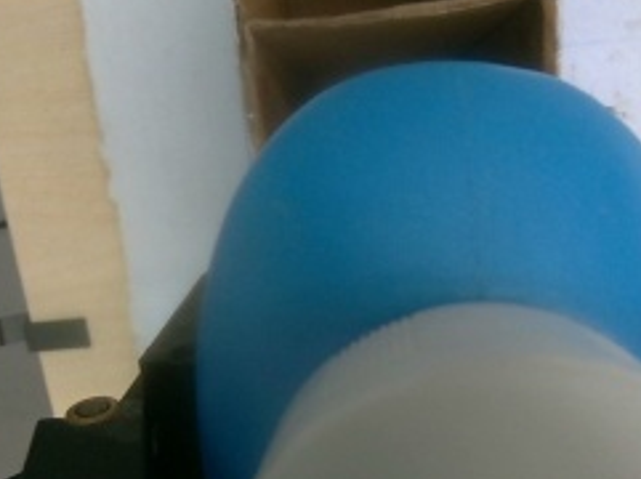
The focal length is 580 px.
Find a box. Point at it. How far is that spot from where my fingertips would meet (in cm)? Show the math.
Where the fingertips would meet: pixel (409, 315), depth ≈ 11.2 cm
Box: pixel (339, 19), depth ≈ 18.1 cm
Ahead = object depth - fingertip depth = 18.1 - 11.2 = 6.9 cm
Right of the fingertips ≈ -1.5 cm
Down from the fingertips ≈ -8.9 cm
Total distance = √(ahead² + right² + down²) = √(6.9² + (-1.5)² + (-8.9)²) = 11.4 cm
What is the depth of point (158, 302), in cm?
36.8
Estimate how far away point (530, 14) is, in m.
0.185
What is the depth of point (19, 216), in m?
0.363
